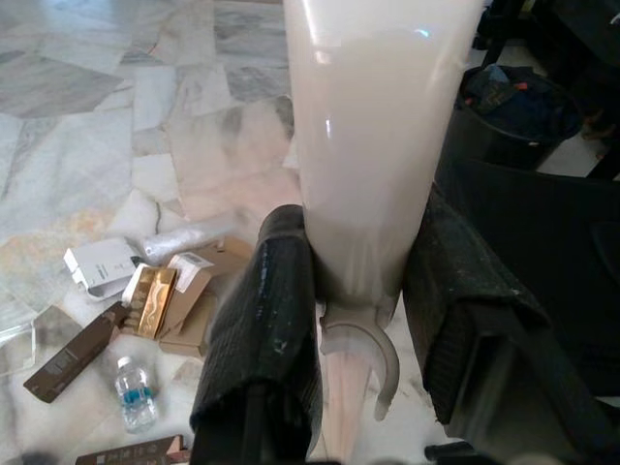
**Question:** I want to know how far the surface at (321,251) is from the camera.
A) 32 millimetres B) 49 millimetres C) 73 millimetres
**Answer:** C)

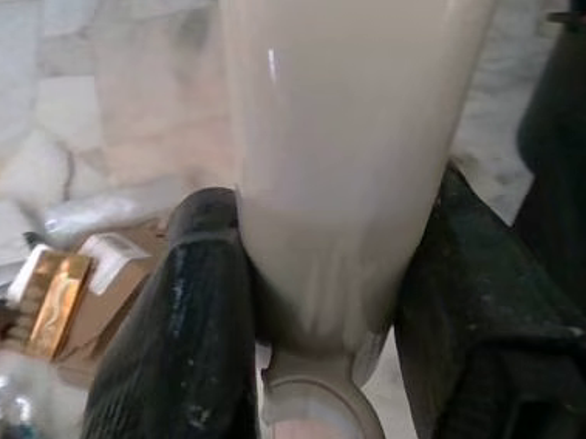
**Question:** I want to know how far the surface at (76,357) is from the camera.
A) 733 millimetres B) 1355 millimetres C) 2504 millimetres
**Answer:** A)

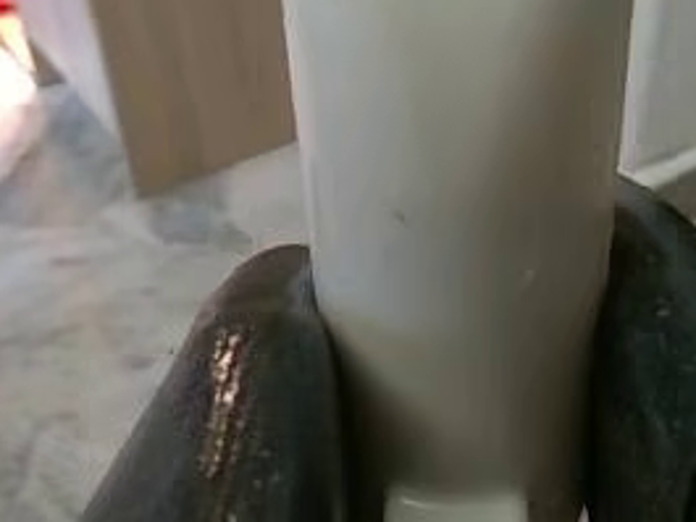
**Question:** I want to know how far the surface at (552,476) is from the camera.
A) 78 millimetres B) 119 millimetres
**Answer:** A)

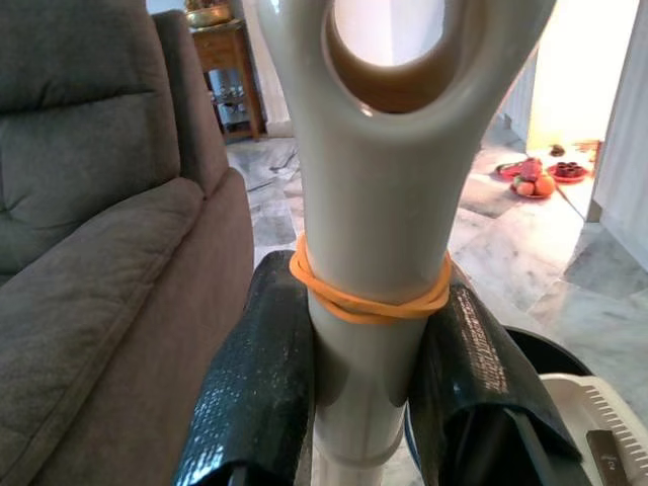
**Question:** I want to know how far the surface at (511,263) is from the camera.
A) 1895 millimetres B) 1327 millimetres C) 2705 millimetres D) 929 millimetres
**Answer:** B)

